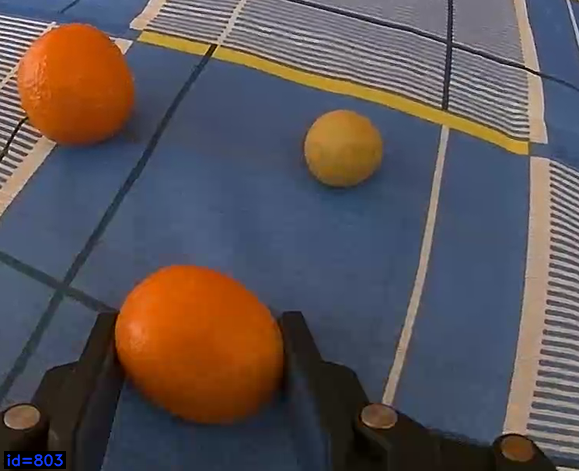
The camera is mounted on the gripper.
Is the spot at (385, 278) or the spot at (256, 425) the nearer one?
the spot at (256, 425)
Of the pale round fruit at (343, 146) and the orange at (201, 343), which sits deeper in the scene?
the pale round fruit
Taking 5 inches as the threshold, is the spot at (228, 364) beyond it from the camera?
no
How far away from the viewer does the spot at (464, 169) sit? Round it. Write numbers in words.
six inches
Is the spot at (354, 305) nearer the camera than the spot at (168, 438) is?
no
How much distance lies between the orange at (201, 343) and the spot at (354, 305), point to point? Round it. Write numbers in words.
two inches
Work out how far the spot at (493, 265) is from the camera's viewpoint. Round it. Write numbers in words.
six inches
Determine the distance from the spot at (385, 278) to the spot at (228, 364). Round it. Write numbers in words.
two inches
